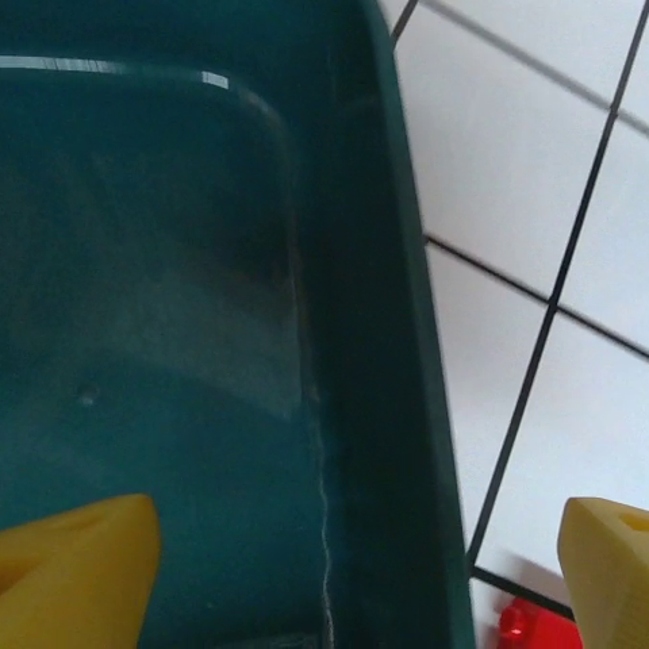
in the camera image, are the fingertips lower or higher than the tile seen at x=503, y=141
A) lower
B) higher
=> A
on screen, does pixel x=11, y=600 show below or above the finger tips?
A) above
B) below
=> B
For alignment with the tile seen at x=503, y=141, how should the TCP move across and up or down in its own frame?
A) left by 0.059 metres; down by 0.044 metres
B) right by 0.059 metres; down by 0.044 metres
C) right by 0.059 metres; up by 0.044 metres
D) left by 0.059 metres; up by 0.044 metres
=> C
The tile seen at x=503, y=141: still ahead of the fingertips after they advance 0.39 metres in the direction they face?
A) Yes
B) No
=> B
